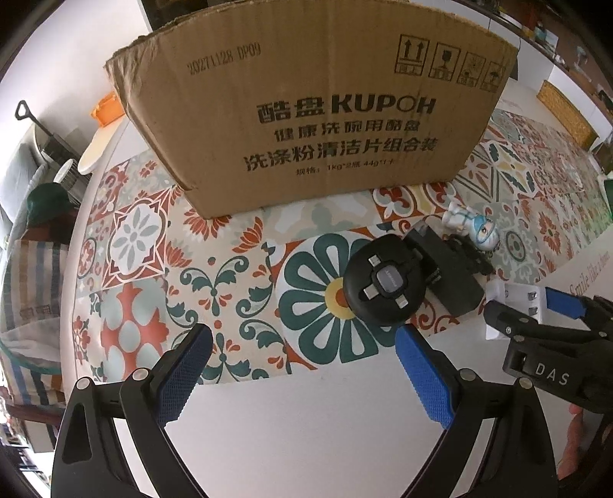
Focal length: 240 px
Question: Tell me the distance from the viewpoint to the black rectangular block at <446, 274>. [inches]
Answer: 5.2 inches.

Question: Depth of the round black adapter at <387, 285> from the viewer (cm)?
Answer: I'd say 13.2 centimetres.

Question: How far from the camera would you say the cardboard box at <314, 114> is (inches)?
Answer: It's roughly 4.2 inches from the lens.

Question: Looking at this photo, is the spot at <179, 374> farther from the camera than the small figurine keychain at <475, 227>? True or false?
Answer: False.

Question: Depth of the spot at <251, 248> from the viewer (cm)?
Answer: The spot at <251, 248> sits about 17.7 centimetres away.

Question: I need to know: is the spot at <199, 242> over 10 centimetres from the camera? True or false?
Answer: True.

